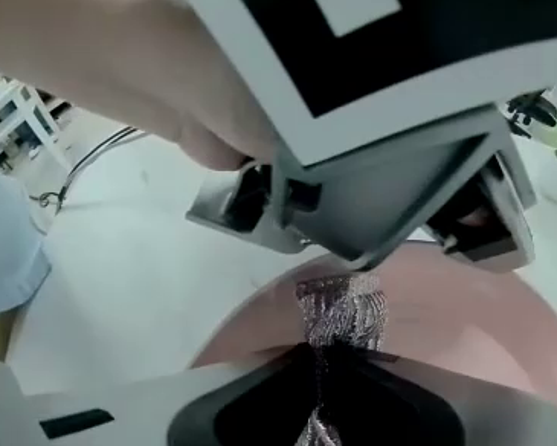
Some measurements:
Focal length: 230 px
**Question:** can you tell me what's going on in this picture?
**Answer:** a gripper is holding a shiny silver stringy thing over a round pink dish on a white surface, with a hand and a grey device up close.

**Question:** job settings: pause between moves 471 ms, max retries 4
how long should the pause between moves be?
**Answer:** 471 ms

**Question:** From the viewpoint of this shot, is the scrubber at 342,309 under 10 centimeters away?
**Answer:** Yes.

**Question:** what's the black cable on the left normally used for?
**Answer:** it's normally used to carry power or signals.

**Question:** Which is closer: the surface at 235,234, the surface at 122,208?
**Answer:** The surface at 235,234.

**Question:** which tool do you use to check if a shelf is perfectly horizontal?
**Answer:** a spirit level

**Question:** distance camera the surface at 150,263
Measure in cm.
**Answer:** Approx. 16.1 centimeters.

